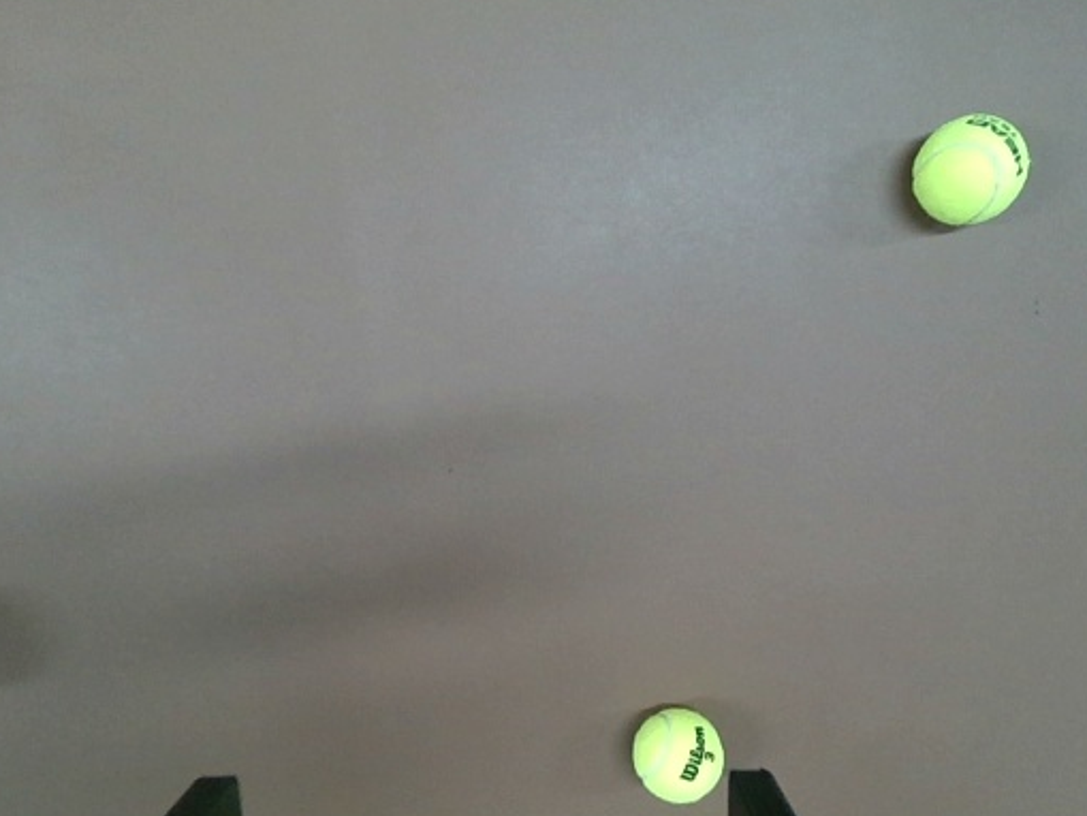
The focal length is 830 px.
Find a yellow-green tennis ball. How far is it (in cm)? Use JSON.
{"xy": [970, 169], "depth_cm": 50.9}
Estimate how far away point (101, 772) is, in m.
0.681
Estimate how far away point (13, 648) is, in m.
0.656
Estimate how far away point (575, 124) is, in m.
0.560
